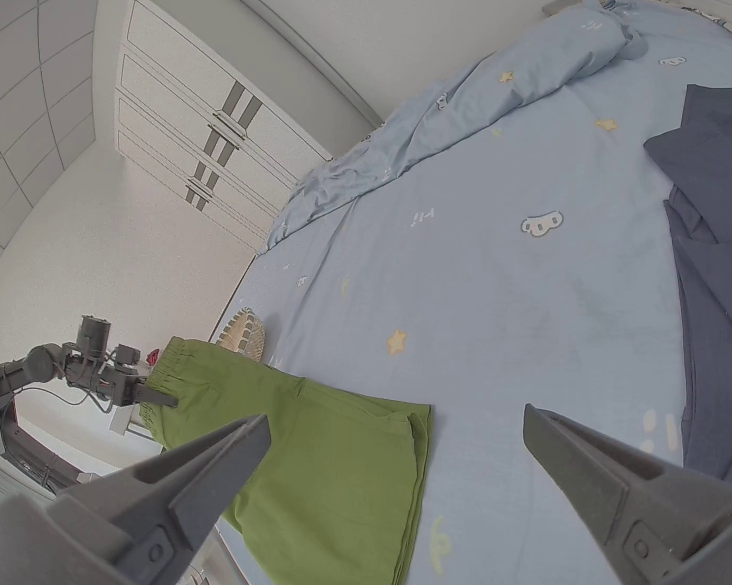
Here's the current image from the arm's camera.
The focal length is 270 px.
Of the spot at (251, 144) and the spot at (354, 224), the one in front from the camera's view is the spot at (354, 224).
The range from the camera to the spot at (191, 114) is 4.3 feet.
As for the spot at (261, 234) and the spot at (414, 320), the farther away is the spot at (261, 234).
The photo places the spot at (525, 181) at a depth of 1.1 feet.
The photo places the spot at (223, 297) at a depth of 11.1 feet.
